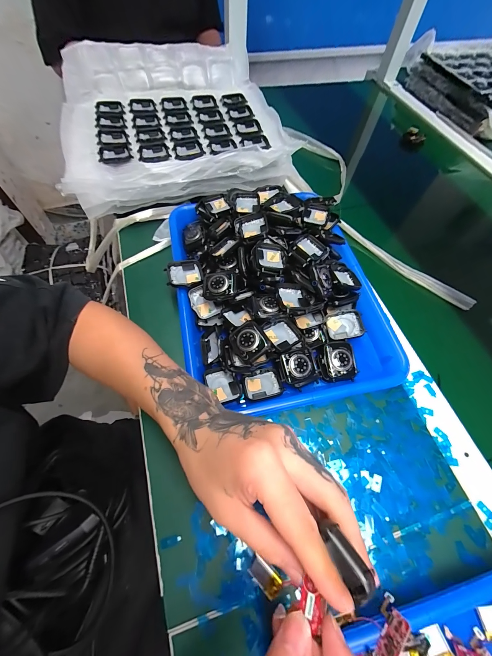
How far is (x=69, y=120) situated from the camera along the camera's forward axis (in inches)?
17.60

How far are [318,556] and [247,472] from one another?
2.15 inches

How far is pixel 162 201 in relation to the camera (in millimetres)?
433

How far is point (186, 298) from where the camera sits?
33.8 centimetres

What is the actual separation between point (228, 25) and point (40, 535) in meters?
0.884

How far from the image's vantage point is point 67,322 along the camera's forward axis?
0.273 meters

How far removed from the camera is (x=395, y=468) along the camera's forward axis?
10.89 inches

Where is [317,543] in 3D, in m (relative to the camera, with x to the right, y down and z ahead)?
(0.038, 0.115, 0.142)

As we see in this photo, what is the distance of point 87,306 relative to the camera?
0.295 m

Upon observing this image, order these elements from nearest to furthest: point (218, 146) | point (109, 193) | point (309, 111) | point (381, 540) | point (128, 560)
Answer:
1. point (381, 540)
2. point (128, 560)
3. point (109, 193)
4. point (218, 146)
5. point (309, 111)

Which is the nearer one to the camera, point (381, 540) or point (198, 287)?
point (381, 540)

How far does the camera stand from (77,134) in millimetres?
419

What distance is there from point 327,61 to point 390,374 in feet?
4.745

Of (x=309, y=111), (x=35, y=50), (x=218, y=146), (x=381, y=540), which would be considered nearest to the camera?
(x=381, y=540)

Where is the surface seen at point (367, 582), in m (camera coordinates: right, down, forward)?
(0.060, 0.126, 0.132)

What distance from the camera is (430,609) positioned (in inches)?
8.04

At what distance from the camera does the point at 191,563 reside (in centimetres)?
23.6

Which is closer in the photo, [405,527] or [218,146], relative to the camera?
[405,527]

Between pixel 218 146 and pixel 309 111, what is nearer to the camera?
pixel 218 146

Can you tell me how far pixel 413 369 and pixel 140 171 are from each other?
46.5 cm

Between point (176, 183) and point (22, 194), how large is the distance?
1.229 meters

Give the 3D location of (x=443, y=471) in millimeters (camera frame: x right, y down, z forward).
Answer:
(206, 149, 277)

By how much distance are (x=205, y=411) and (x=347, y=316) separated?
0.221 meters
